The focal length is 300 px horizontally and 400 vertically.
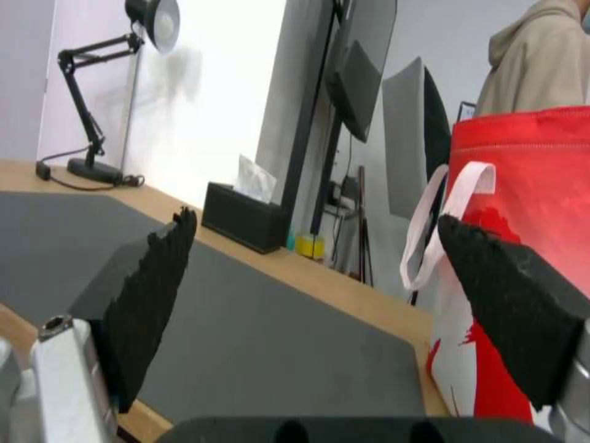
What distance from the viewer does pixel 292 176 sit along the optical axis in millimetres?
1080

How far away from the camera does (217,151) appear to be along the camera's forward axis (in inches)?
39.36

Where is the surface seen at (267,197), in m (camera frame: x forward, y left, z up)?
(0.847, 0.081, 0.049)

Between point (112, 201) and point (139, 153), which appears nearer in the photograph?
point (112, 201)

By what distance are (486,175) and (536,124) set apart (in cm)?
4.7

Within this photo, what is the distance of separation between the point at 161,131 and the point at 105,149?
0.810ft

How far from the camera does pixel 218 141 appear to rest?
998mm

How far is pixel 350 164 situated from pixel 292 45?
7.011ft

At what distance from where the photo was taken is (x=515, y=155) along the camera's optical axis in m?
0.258

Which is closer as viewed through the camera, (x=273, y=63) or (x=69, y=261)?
(x=69, y=261)

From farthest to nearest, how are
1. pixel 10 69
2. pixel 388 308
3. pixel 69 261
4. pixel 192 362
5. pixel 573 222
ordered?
pixel 10 69 > pixel 388 308 > pixel 69 261 > pixel 192 362 > pixel 573 222

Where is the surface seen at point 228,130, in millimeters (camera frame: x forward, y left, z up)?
(984, 222, 223)

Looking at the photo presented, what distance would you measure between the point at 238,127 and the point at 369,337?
662 millimetres

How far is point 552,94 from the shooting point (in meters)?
0.871

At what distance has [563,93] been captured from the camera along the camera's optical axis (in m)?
0.858

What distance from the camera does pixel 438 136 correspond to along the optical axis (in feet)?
5.573

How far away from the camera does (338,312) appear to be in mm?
592

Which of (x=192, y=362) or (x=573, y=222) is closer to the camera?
(x=573, y=222)

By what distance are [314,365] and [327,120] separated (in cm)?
121.4

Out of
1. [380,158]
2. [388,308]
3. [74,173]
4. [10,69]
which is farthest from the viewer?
[380,158]

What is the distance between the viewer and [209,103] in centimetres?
100.3

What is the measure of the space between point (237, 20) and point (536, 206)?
0.937 m

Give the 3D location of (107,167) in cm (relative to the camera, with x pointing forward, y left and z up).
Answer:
(98.2, 62.7, 13.2)
